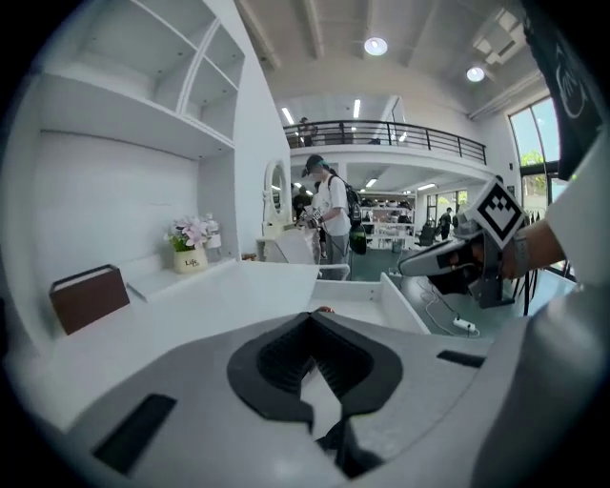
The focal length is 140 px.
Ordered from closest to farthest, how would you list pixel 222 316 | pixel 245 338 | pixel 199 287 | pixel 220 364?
1. pixel 220 364
2. pixel 245 338
3. pixel 222 316
4. pixel 199 287

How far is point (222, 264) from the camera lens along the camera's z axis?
1.767 feet

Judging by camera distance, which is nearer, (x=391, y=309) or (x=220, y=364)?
(x=220, y=364)

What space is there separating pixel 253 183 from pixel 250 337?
1.298 meters

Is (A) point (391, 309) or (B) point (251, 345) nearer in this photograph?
(B) point (251, 345)

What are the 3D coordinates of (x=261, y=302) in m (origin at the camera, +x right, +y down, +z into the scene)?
(-0.104, 0.139, 0.313)

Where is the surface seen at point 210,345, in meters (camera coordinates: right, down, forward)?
(-0.048, 0.051, 0.055)

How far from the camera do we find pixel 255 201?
1215 mm

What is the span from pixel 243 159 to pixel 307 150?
328.2 cm

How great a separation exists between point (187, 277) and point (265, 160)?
4.457 ft

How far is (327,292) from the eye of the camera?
538 millimetres

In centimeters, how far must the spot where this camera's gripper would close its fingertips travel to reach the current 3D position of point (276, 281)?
34.2

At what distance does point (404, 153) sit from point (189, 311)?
4.900 meters

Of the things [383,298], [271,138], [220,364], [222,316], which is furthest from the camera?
[271,138]

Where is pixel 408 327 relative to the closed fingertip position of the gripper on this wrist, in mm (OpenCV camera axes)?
(230, 143, 155)

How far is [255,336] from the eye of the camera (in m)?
0.069

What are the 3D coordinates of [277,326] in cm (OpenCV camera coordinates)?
(-1.8, 5.3, 8.3)

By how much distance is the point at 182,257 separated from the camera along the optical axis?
1.346ft

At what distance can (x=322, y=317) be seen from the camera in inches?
3.76

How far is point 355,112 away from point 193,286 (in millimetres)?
5277

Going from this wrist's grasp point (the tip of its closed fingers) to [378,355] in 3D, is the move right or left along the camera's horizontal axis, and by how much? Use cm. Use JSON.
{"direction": "right", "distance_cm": 2.5}

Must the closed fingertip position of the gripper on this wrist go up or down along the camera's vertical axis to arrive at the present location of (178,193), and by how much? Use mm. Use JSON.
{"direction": "up", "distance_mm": 276}

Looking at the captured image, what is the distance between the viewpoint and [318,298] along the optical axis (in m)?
0.549

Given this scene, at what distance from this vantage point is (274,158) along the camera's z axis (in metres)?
1.471

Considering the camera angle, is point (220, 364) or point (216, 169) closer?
point (220, 364)

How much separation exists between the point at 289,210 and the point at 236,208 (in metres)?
1.426

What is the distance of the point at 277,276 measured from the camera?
466 mm
